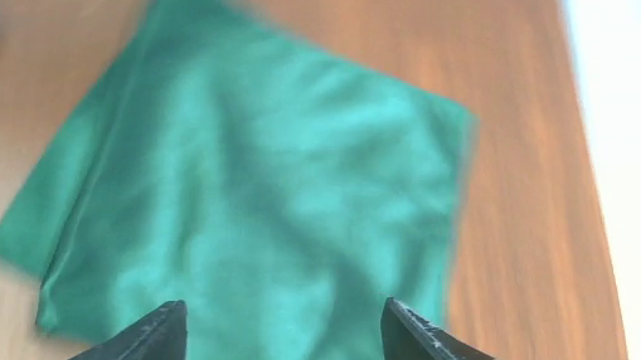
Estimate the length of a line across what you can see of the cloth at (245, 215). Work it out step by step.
True size ≈ 27.5 cm
Opposite edges: (68, 118), (441, 322)
Size in pixels = √((441 − 68)² + (322 − 118)²) = 425 px
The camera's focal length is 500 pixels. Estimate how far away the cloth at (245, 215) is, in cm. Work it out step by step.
Distance from the camera = focal length × true size / size in pixels = 500 × 27.5 / 425 = 32.4 cm
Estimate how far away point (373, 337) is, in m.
0.321
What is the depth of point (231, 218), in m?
0.315
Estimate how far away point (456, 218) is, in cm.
36.3
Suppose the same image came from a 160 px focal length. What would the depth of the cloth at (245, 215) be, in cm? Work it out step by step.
Distance from the camera = focal length × true size / size in pixels = 160 × 27.5 / 425 = 10.4 cm
